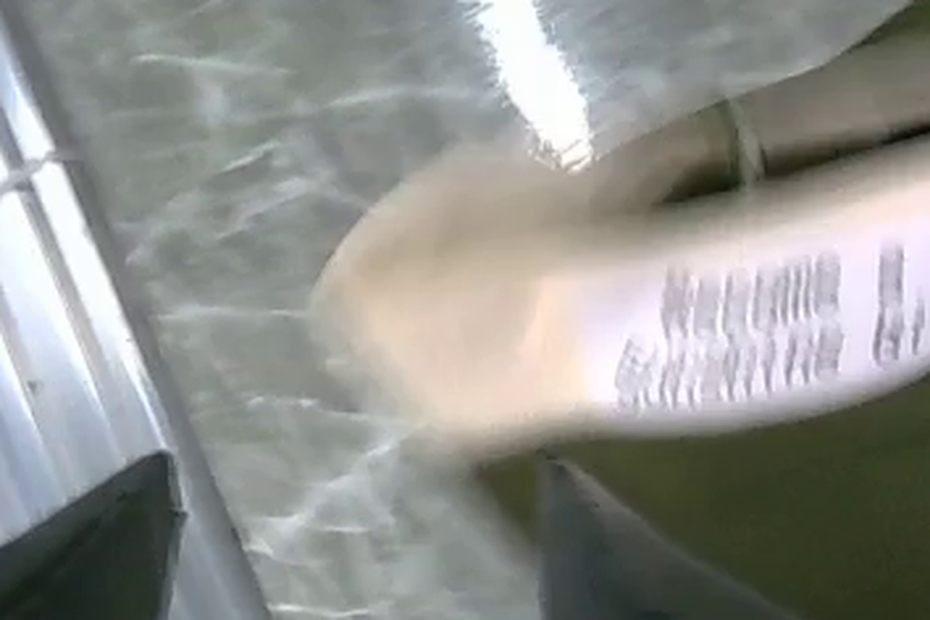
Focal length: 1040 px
In the gripper's forward direction, the gap from the tips to the printed label measures 22mm.
The side of the gripper that the printed label is on is the right.
